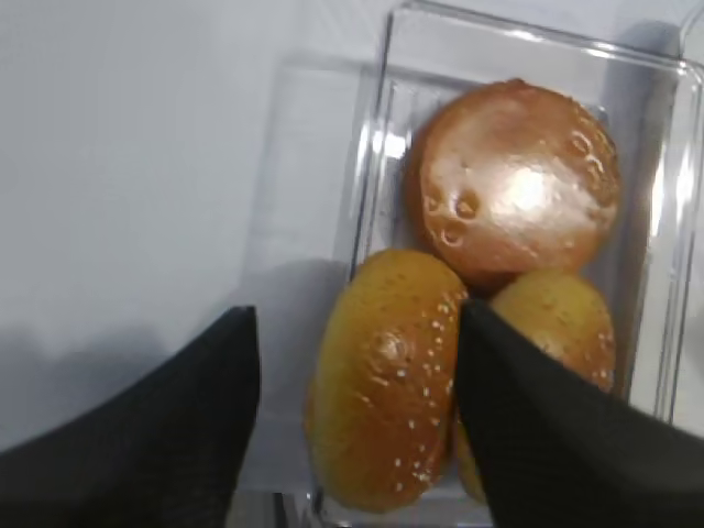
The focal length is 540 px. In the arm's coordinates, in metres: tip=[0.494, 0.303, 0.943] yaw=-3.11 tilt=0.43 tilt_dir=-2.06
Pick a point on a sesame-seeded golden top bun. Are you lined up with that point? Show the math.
Sesame-seeded golden top bun: pixel (386, 391)
Spot straight below the gripper: (324, 331)
Offset right in the picture ≈ 0.017 m
Offset up in the picture ≈ -0.017 m
Picture right, in the arm's axes = (cos(yaw), sin(yaw)) = (cos(-3.11), sin(-3.11)) = (-1.000, -0.032)
Picture up, in the arm's axes = (-sin(yaw), cos(yaw)) = (0.032, -1.000)
Move = offset right × picture right + offset up × picture up = 0.017 × (-1.000, -0.032) + (-0.017) × (0.032, -1.000) = (-0.018, 0.016) m
Goal = tip + move = (0.494, 0.303) + (-0.018, 0.016) = (0.476, 0.319) m
Length of the move = √((-0.018)² + 0.016²) = 0.024 m
Lined up (within 0.02 m)? 0.024 ≥ 0.02, so no
